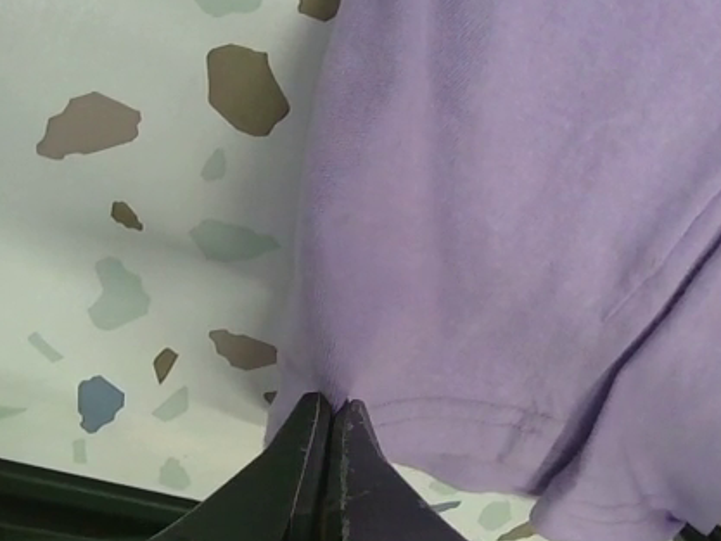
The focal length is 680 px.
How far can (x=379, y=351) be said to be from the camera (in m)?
0.18

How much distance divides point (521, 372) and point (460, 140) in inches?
3.25

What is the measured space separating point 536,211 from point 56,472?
15.8cm

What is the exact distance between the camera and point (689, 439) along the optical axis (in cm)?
24.0

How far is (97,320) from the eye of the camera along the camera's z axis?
0.17 metres

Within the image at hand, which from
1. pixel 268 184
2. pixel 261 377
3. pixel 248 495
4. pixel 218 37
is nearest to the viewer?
pixel 248 495

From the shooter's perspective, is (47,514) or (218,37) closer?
(218,37)

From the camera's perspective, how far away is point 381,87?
0.14 metres

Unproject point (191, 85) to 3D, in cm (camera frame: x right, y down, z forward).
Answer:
(-3.6, -3.9, 14.3)

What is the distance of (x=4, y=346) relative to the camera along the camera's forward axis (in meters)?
0.17

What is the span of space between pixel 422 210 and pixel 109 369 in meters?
0.09

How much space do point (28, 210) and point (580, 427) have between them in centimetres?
17.9

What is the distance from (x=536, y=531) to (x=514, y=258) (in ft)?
0.48

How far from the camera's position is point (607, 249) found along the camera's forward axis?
18.5 centimetres

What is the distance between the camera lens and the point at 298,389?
0.18 meters

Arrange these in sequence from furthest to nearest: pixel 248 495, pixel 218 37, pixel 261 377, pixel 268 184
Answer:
1. pixel 261 377
2. pixel 268 184
3. pixel 218 37
4. pixel 248 495

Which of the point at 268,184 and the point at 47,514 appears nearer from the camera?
the point at 268,184

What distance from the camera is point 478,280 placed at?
183mm

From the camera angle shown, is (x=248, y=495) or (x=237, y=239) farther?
(x=237, y=239)

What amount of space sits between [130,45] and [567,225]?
0.11 metres

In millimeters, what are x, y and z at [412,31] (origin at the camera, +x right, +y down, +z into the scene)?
(11, -49, 139)

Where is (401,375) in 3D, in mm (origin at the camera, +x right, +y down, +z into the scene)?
(12, 31, 194)

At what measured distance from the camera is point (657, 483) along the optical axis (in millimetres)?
250
